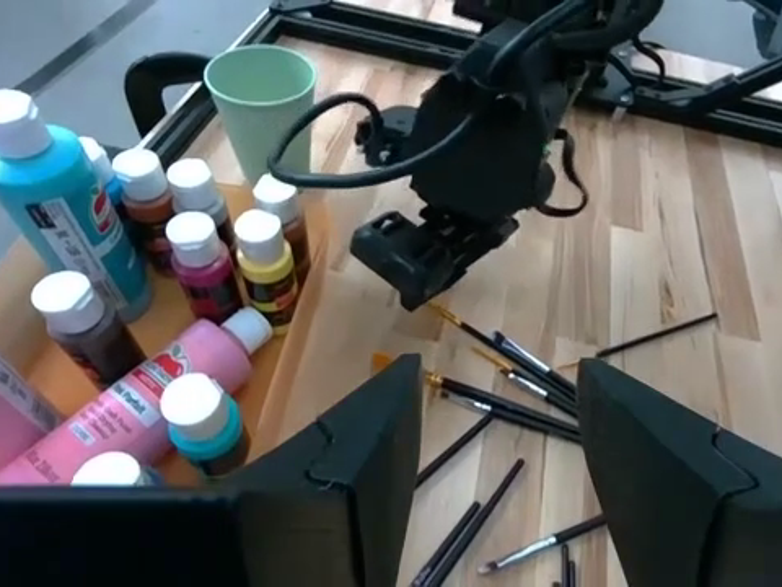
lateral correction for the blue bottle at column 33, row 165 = 0.23 m to the left
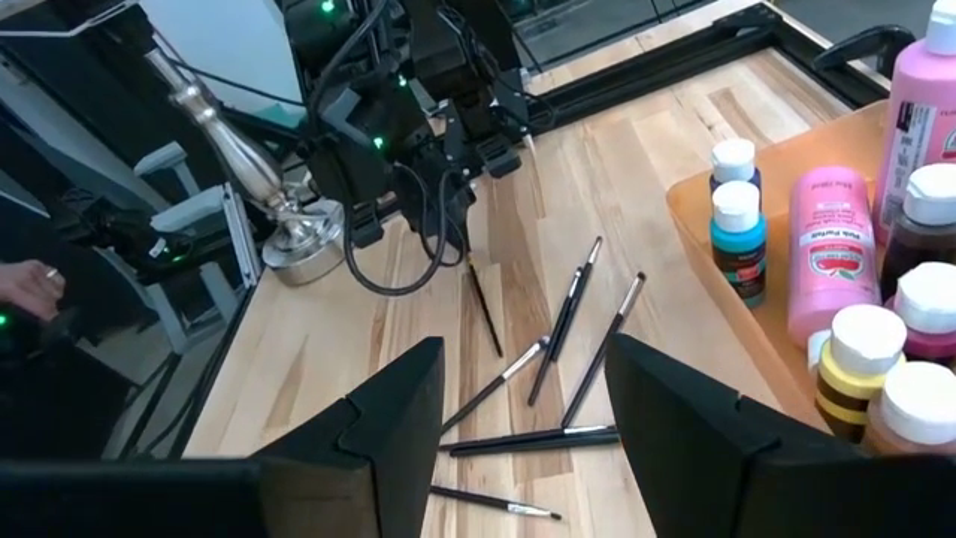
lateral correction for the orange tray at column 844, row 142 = 0.26 m to the right
